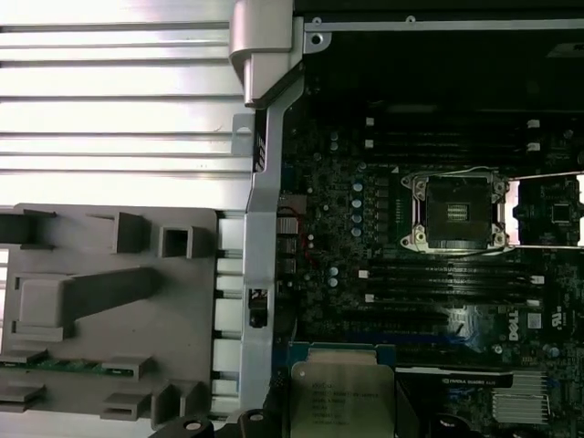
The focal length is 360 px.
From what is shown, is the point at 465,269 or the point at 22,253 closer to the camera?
the point at 465,269

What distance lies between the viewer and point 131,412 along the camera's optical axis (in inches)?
12.84

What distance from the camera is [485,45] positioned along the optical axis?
0.673 ft

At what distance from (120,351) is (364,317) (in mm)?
239

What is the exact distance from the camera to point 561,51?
0.220 metres

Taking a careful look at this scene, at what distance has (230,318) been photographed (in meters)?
0.352

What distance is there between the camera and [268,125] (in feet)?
0.677

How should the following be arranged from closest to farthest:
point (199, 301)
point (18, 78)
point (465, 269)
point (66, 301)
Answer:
point (66, 301) → point (465, 269) → point (199, 301) → point (18, 78)

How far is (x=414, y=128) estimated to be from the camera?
1.081 ft

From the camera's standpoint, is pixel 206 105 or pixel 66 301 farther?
pixel 206 105

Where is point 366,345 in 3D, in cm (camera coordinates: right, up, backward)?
(3.1, -5.1, -15.2)

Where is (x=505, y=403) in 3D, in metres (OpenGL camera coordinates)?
(0.185, -0.157, -0.309)

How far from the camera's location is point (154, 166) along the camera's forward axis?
36.7cm

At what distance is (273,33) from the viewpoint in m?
0.193

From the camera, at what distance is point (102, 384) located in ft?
1.153

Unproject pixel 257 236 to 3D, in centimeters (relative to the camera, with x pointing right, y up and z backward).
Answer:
(-1.8, -0.7, -18.6)

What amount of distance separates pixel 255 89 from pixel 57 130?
295 millimetres

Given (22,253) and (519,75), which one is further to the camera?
(22,253)

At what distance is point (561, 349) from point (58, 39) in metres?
0.580

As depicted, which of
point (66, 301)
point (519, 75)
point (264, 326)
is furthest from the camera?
point (519, 75)

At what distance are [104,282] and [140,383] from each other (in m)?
0.136

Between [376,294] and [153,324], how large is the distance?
0.707 feet

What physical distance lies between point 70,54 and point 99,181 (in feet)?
0.466
